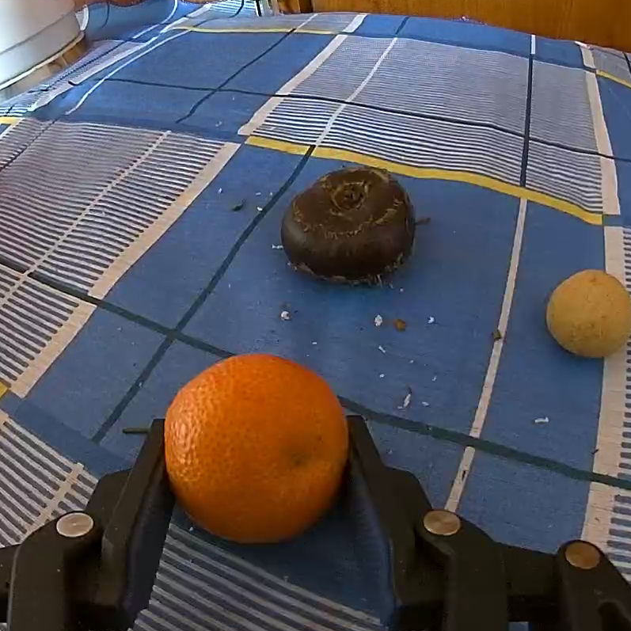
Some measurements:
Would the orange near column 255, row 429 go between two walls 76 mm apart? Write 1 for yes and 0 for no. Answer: 1
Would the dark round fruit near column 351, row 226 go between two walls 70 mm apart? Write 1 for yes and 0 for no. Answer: 1
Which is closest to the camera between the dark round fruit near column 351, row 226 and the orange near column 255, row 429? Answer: the orange
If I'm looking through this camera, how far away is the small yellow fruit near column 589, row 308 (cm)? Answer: 11.4 cm
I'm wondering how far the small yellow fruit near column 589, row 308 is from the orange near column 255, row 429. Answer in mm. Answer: 99 mm
